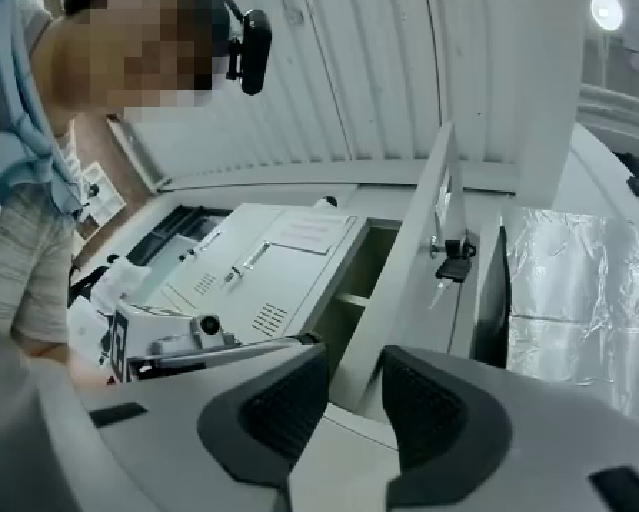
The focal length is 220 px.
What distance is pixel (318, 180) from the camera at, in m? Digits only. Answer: 1.744
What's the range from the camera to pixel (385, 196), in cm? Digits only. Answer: 139.2
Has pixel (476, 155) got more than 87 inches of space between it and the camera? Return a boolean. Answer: False
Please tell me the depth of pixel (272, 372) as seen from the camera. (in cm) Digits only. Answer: 7.8
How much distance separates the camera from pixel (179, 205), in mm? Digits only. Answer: 3161
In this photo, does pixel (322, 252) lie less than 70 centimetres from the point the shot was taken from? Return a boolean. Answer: True
